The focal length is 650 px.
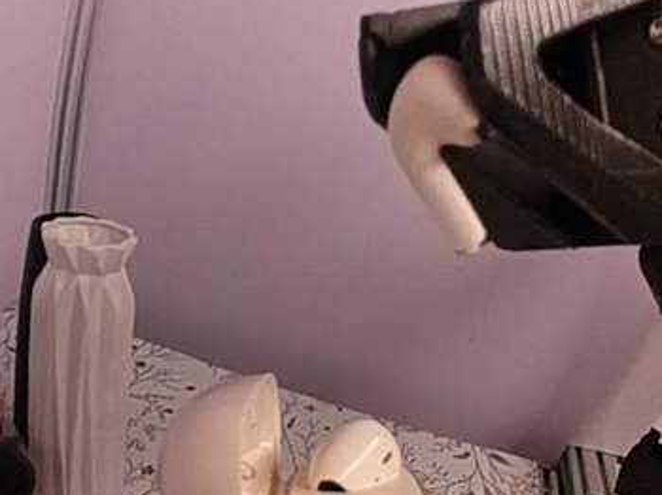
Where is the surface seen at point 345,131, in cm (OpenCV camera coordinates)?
(1.6, -13.4, 73.4)

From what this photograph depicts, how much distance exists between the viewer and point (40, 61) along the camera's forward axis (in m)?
0.736

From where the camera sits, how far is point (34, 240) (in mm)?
493

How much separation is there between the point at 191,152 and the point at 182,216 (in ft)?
0.276

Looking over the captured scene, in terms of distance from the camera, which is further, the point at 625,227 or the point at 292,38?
the point at 292,38

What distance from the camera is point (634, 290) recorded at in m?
0.688

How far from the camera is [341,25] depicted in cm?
70.7

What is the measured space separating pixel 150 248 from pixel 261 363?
8.36 inches

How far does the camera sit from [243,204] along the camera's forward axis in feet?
2.582

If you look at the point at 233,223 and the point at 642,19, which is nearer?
the point at 642,19

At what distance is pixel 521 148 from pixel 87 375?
0.410m

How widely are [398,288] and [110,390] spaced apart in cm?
39.6

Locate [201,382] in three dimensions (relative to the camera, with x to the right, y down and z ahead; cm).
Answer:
(-15.3, 15.9, 73.8)

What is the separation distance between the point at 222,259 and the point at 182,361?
0.454 ft

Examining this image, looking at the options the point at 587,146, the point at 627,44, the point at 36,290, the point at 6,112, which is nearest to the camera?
the point at 587,146

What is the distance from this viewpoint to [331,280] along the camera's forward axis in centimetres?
78.0

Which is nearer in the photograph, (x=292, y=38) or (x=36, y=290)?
(x=36, y=290)

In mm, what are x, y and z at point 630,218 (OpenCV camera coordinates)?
(58, -6, 116)

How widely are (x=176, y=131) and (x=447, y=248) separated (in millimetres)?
363

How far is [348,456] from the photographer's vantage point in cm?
9.1

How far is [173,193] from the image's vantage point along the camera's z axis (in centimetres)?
80.9

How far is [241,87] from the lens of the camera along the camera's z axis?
0.754 metres

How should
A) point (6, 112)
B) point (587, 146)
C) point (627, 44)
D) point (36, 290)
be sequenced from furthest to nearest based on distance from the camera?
point (6, 112) → point (36, 290) → point (627, 44) → point (587, 146)
